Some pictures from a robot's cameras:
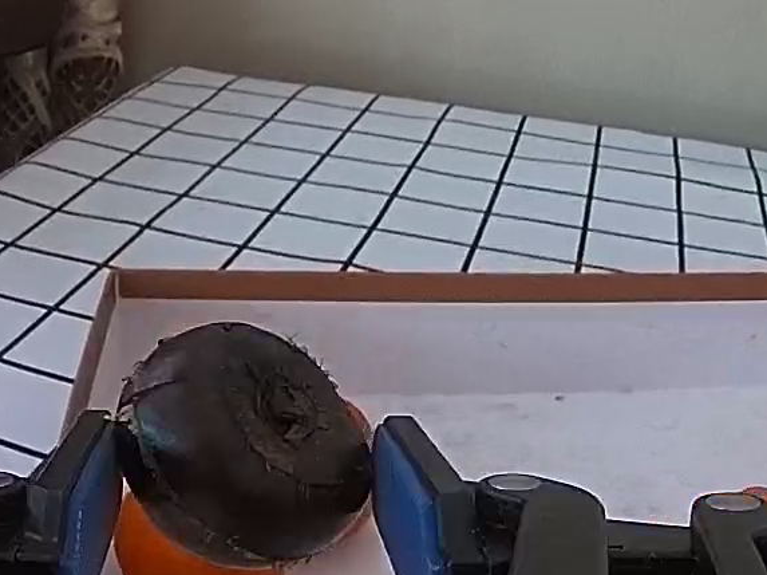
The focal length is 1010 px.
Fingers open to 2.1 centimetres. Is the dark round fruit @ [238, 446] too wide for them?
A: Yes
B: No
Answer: A
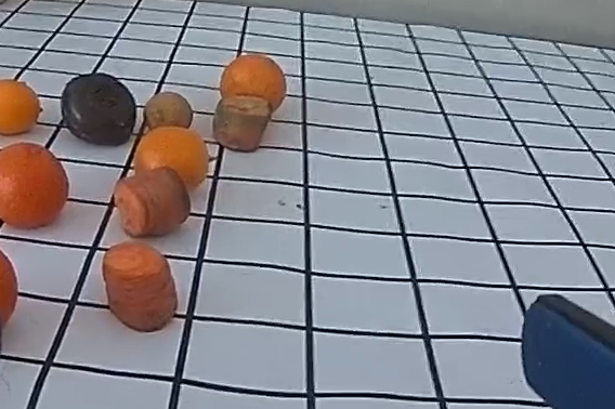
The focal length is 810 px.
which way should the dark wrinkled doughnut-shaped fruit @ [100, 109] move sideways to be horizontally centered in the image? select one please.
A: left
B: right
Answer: B
